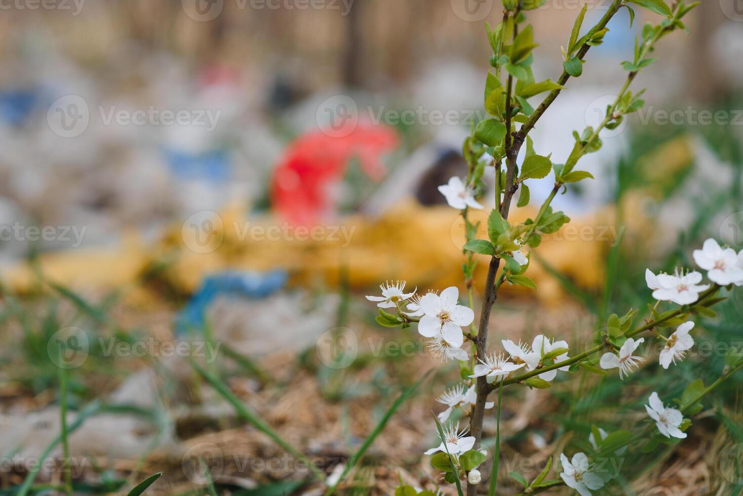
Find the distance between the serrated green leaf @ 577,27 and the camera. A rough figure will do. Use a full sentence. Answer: The image puts the serrated green leaf @ 577,27 at a depth of 314 mm.
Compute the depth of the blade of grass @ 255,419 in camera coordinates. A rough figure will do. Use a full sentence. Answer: In this image, the depth of the blade of grass @ 255,419 is roughly 426 mm.
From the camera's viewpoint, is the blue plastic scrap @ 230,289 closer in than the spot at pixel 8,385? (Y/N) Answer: N
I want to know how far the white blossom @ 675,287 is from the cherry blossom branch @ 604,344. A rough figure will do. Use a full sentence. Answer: distance from the white blossom @ 675,287 to the cherry blossom branch @ 604,344 is roughly 34 mm
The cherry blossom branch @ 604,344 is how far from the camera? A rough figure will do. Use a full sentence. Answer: The cherry blossom branch @ 604,344 has a depth from the camera of 319 mm.
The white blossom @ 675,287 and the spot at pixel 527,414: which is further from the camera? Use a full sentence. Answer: Between the white blossom @ 675,287 and the spot at pixel 527,414, the greater distance from the camera belongs to the spot at pixel 527,414.
